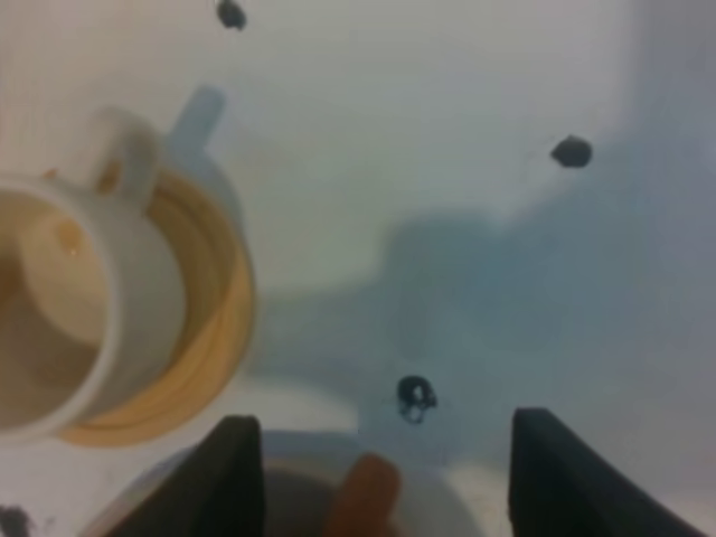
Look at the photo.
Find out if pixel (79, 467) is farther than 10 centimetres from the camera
yes
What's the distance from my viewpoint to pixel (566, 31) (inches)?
That's 6.5 inches.
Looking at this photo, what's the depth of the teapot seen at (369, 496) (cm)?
Around 16.1 centimetres.
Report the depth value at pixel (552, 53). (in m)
The camera is 0.165 metres from pixel (552, 53).
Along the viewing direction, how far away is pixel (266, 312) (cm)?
Estimated at 17.1 centimetres.
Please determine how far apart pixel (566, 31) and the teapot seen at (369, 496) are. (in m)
0.120 metres or so.
